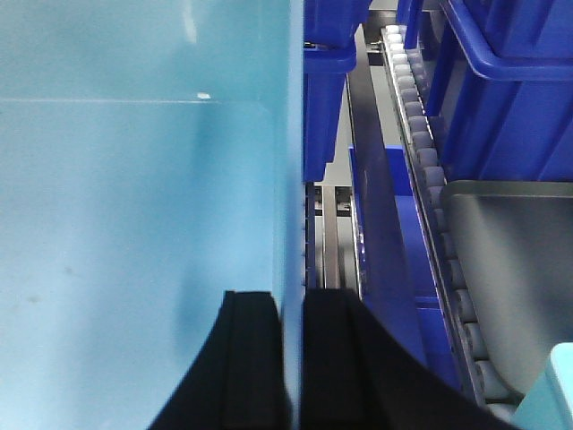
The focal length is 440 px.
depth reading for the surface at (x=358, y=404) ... 7.5 centimeters
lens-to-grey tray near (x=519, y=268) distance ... 42.7 centimeters
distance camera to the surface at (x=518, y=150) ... 47.2 centimeters
